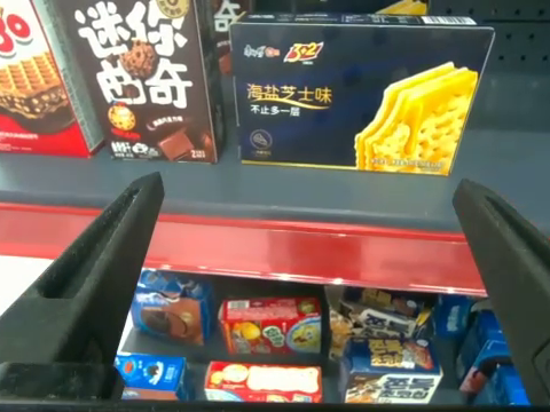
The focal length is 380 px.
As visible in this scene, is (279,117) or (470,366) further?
(470,366)

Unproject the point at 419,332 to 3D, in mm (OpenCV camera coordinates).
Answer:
(189, 165, 483)

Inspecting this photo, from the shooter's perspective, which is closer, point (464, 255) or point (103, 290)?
point (103, 290)

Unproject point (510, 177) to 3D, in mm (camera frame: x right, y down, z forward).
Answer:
(174, -21, 276)

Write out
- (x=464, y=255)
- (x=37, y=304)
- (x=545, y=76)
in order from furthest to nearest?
(x=545, y=76)
(x=464, y=255)
(x=37, y=304)

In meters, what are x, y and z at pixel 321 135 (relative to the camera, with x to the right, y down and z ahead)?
(0.034, -0.051, 0.274)

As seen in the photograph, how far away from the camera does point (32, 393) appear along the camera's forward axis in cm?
6.0

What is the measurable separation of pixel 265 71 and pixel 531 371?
0.220 metres

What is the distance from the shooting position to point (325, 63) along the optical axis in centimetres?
24.2

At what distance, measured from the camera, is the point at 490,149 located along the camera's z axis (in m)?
0.307

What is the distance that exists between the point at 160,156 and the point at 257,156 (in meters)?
0.074

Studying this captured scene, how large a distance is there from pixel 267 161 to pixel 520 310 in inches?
8.73

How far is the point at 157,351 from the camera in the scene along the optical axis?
617 millimetres

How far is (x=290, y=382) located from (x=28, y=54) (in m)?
0.443

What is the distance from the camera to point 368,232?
0.238 m

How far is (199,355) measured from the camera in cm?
60.9

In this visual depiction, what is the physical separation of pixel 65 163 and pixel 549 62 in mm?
520

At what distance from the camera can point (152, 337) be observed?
63.3cm

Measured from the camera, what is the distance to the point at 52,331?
7.0cm

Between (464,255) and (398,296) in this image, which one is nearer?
(464,255)

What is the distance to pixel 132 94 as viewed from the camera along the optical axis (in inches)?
10.43

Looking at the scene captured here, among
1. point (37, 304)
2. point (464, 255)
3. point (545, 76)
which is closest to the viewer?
point (37, 304)

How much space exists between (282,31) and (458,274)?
189 millimetres
